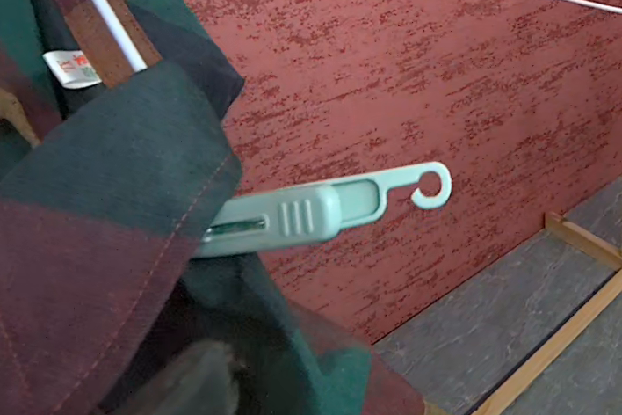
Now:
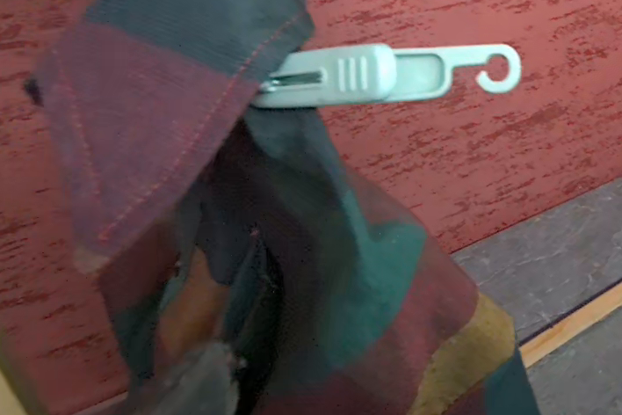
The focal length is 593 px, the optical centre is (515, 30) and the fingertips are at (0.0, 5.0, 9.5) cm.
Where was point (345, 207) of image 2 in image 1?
[295, 346]
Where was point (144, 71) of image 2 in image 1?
[70, 245]
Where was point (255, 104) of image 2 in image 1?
[192, 258]
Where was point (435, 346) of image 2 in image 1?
out of view
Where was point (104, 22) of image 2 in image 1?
[21, 199]
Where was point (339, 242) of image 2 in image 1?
[288, 382]
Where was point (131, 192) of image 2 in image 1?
[67, 377]
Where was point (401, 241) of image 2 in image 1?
[350, 367]
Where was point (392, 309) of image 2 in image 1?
out of view
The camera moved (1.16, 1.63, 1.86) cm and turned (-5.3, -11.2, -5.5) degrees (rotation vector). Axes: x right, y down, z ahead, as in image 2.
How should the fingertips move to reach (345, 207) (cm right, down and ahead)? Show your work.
In image 1: (295, 346)
Lens distortion: small
With the camera's turn undone = (295, 346) rotated by (5.3, 11.2, 5.5) degrees = (402, 249)
Disparity in x = 402 - 345 = 57 px
Pixels from centre = 402 - 515 = -113 px
Depth = (focal length * move right - pixels from centre * move ahead) / disparity = (593 * 1.16 - (-113) * 1.86) / 57 = (687.88 - (-210.18)) / 57 = 898.06 / 57 = 15.8 cm
Right of the camera: about -4.5 cm
Down from the camera: about 4.4 cm
From the fingertips = (right, down, depth) - fingertips = (-4.5, 4.4, 15.8) - (0.0, 5.0, 9.5) = (-4.5, -0.6, 6.3) cm
If I closed now, would that point be between the fingertips? no
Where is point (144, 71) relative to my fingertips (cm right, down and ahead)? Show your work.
In image 1: (70, 245)
Lens distortion: small
With the camera's turn undone = (70, 245) rotated by (5.3, 11.2, 5.5) degrees = (225, 132)
Disparity in x = 225 - 144 = 81 px
Pixels from centre = 225 - 515 = -290 px
Depth = (focal length * move right - pixels from centre * move ahead) / disparity = (593 * 1.16 - (-290) * 1.86) / 81 = (687.88 - (-539.4)) / 81 = 1227.28 / 81 = 15.2 cm
Right of the camera = (x - centre x) * depth / focal length = (144 - 515) * 15.2 / 593 = -9.5 cm
Down from the camera = (y - centre y) * depth / focal length = (71 - 30) * 15.2 / 593 = 1.1 cm
From the fingertips = (right, down, depth) - fingertips = (-9.5, 1.1, 15.2) - (0.0, 5.0, 9.5) = (-9.5, -3.9, 5.7) cm
If I closed now, would that point be between the fingertips? no
